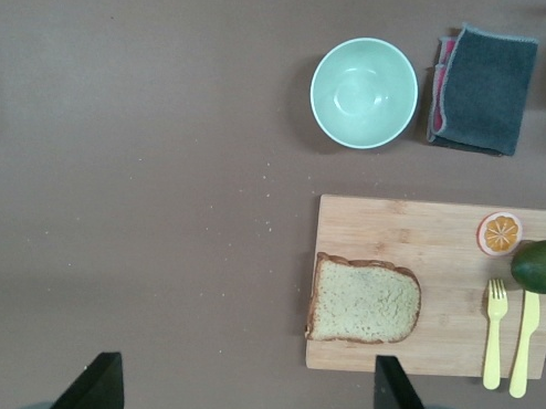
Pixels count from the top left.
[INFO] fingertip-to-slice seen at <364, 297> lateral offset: right: 4.7 inches
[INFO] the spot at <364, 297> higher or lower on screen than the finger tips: higher
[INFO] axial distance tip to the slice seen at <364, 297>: 14.4 inches
